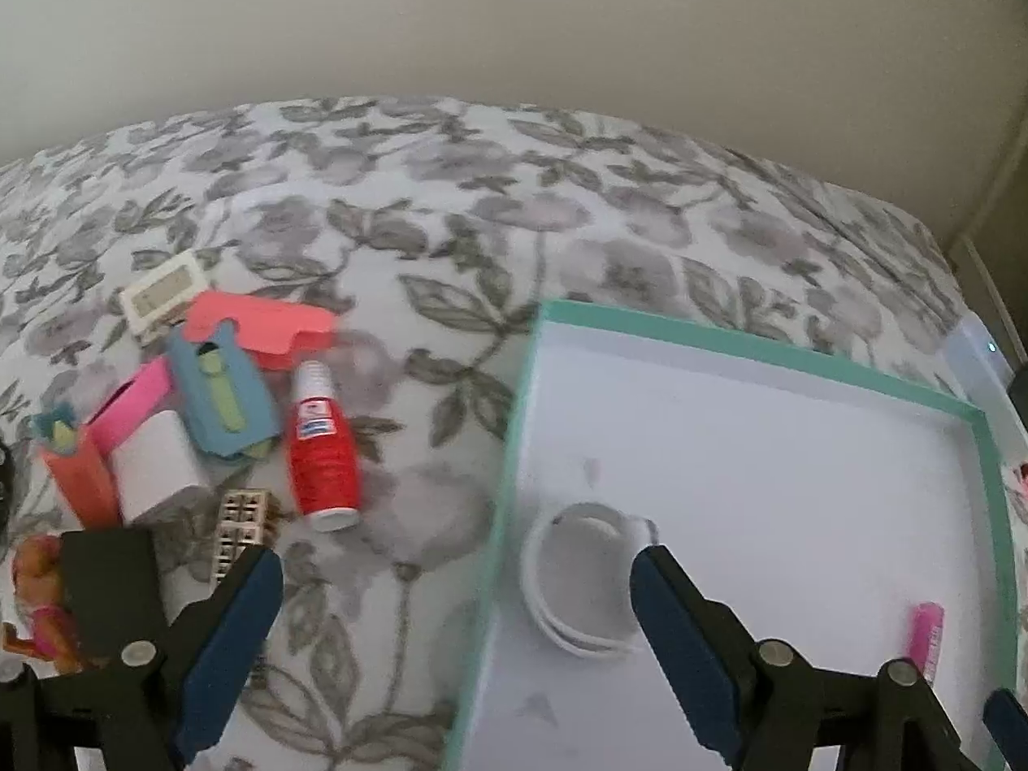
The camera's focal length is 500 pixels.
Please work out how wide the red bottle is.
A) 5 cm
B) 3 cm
B)

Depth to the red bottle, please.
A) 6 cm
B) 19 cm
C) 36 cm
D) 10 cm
B)

